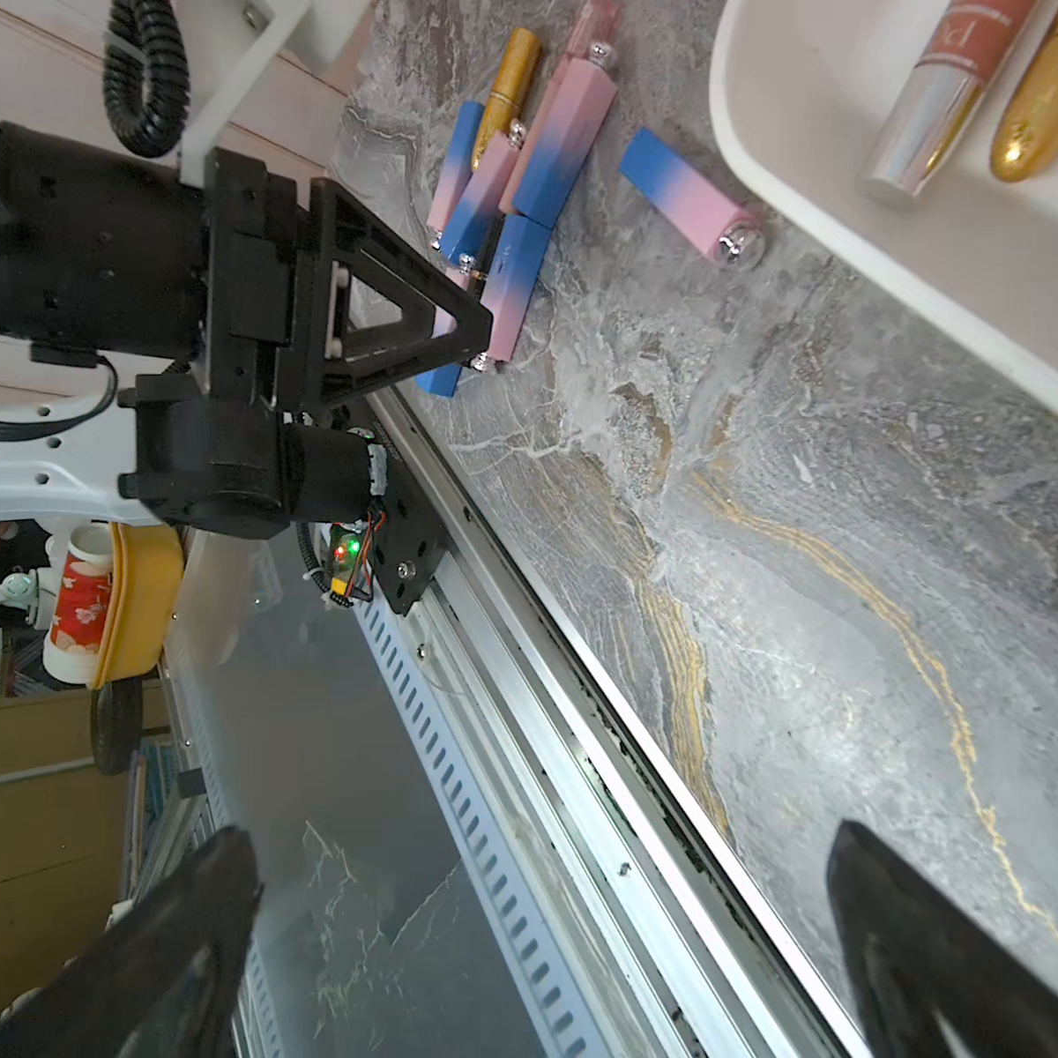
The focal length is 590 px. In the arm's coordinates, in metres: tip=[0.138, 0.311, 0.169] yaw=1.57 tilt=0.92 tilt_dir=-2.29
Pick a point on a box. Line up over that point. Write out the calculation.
Box: at (786, 182)
Where the gripper would land: (867, 709)
Offset right in the image ≈ 0.004 m
Offset up in the image ≈ 0.145 m
Image right, in the arm's axes = (cos(yaw), sin(yaw)) = (cos(1.57), sin(1.57)) = (0.001, 1.000)
Image up, in the arm's axes = (-sin(yaw), cos(yaw)) = (-1.000, 0.001)
Move = offset right * image right + offset up * image up = 0.004 * (0.001, 1.000) + 0.145 * (-1.000, 0.001) = (-0.145, 0.004) m
New position = tip + move = (0.138, 0.311) + (-0.145, 0.004) = (-0.007, 0.315) m
Distance to move = sqrt((-0.145)^2 + 0.004^2) = 0.145 m
Lined up to begin with (within 0.02 m)? 0.145 >= 0.02, so no
